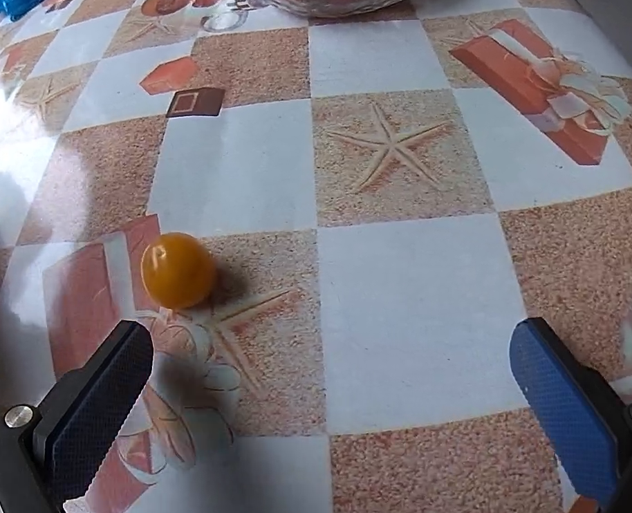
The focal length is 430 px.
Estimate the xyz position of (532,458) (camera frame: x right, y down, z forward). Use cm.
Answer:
(5.7, 5.7, 9.5)

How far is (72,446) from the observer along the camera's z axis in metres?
0.069

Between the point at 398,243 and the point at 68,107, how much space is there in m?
0.185

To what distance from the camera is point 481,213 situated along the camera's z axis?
0.446 feet

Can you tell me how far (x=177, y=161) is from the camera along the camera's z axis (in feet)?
0.528

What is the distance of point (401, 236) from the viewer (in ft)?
0.444

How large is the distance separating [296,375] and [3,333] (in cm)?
11.2

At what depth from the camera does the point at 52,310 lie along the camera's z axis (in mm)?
131

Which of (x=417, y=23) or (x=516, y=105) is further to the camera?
(x=417, y=23)

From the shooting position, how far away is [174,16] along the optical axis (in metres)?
0.228

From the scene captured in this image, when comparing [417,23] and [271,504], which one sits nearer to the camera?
[271,504]

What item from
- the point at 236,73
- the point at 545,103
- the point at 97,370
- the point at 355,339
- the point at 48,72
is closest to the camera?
the point at 97,370

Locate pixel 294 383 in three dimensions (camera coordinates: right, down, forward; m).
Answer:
(-0.006, 0.036, 0.116)

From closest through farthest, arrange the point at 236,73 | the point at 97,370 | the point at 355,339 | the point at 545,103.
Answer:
the point at 97,370 → the point at 355,339 → the point at 545,103 → the point at 236,73

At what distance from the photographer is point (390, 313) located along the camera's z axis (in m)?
0.123

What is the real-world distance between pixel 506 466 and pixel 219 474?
7.6cm

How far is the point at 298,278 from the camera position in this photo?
0.431 ft

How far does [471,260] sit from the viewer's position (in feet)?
0.420

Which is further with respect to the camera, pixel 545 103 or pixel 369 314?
pixel 545 103

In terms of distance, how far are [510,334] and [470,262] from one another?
0.087ft

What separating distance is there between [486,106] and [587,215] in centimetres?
6.4

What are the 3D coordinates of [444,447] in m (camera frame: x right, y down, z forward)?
(0.033, 0.052, 0.102)

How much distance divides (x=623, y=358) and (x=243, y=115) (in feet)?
0.555
